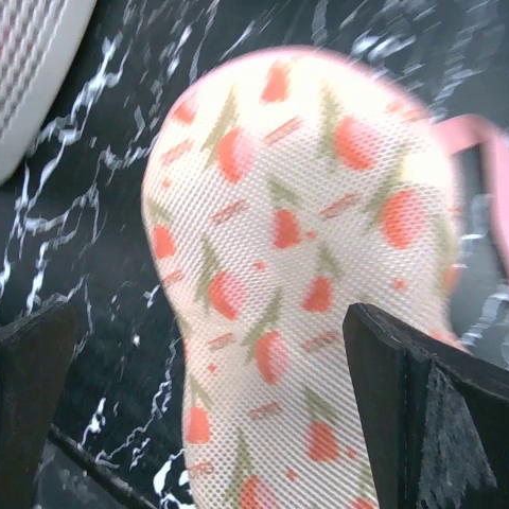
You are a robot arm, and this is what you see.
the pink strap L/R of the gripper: right
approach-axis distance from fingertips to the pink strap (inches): 5.5
